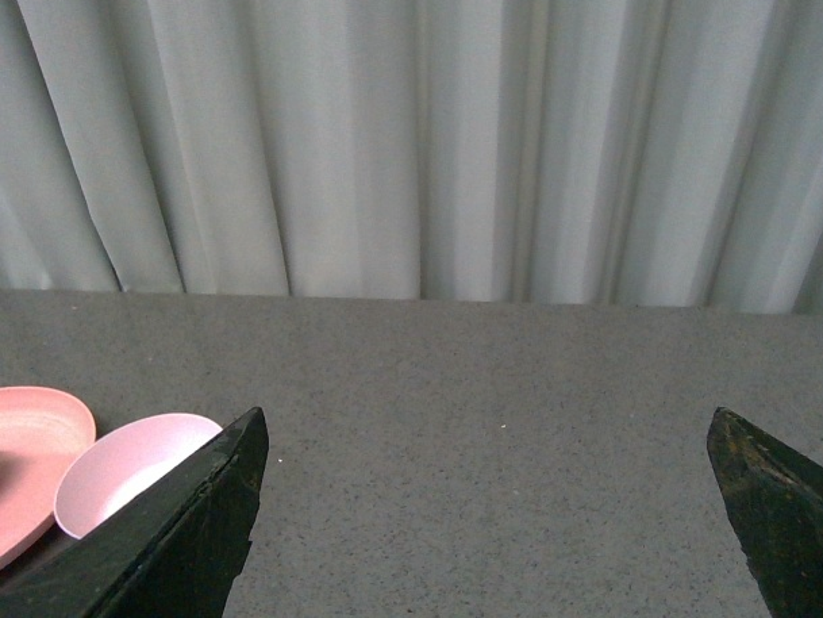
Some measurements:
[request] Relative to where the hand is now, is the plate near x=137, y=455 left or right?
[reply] left
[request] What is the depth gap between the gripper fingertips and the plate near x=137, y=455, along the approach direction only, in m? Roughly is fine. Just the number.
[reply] 0.24
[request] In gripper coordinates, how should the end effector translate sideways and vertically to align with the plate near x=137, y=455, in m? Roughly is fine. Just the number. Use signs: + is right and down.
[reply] (-0.25, 0.26)
